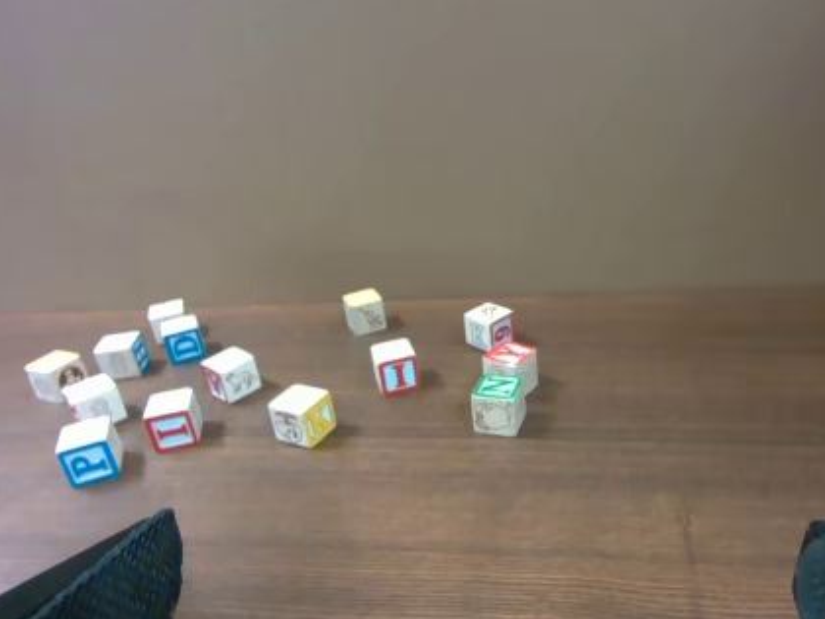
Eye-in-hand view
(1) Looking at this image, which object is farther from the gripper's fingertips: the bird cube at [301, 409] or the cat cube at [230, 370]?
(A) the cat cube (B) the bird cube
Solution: A
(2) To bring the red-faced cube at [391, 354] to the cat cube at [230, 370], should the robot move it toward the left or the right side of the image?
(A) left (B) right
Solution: A
